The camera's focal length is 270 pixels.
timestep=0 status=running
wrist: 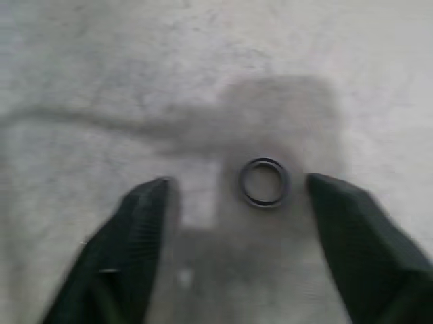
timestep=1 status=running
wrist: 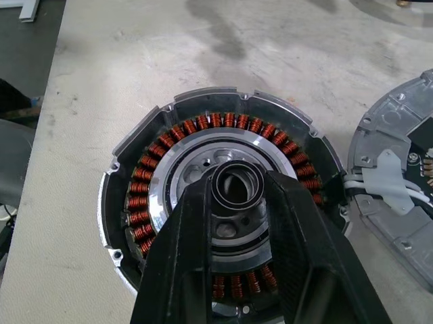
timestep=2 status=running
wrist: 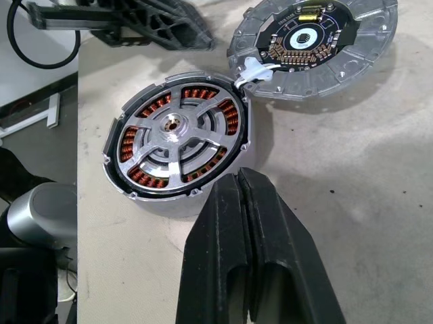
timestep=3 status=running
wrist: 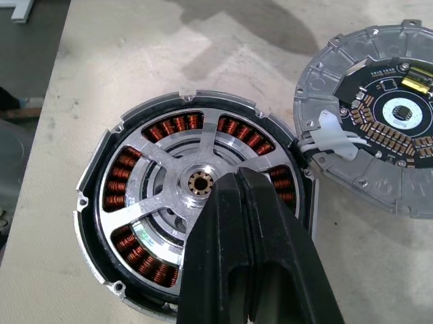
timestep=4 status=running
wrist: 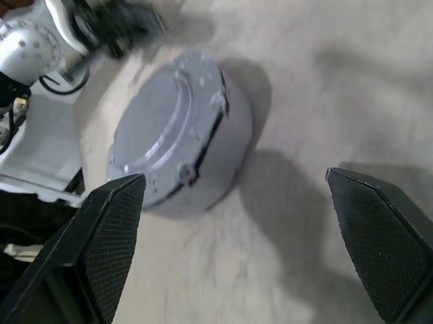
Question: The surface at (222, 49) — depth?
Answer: ~190 mm

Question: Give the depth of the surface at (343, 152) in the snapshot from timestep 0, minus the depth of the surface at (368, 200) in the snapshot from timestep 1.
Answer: 27 mm

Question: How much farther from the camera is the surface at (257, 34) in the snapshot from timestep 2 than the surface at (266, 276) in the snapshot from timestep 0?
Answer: 73 mm

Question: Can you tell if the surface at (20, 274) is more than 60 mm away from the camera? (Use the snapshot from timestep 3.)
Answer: yep

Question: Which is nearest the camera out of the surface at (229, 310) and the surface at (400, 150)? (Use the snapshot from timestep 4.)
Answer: the surface at (400, 150)

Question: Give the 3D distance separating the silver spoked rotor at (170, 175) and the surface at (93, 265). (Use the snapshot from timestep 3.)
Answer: ~43 mm

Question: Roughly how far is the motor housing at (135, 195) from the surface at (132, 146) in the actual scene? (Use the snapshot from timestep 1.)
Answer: ~21 mm

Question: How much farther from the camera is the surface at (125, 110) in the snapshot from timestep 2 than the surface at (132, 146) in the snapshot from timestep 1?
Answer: 66 mm

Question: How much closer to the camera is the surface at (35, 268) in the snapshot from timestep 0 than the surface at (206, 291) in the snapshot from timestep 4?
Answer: 30 mm

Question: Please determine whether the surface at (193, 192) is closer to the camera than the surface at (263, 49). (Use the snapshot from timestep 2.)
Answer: yep

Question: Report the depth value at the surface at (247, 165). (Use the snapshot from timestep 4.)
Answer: ~142 mm

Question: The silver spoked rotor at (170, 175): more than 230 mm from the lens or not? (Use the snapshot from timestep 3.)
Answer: nope

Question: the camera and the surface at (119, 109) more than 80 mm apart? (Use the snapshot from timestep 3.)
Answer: yep

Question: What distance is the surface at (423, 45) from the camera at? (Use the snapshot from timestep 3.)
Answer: ~121 mm

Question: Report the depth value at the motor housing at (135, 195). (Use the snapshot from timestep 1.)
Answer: ~106 mm

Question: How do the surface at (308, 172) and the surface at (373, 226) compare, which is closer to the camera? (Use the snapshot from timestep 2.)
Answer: the surface at (373, 226)

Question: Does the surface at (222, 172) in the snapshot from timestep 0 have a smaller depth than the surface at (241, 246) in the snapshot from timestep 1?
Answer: nope

